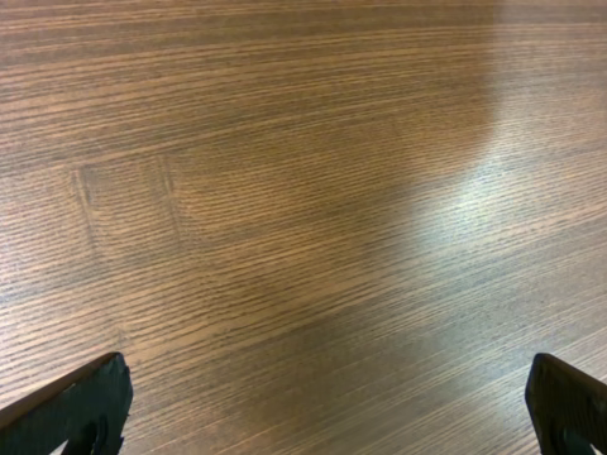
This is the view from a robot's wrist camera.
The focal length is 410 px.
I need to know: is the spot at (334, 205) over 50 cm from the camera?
no
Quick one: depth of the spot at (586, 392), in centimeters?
7.1 cm
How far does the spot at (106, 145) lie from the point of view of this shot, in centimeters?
19.4 cm
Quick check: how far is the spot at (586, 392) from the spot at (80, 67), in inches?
8.6 in
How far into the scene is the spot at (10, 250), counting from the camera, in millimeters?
180 mm
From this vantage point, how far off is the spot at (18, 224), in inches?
7.1 in
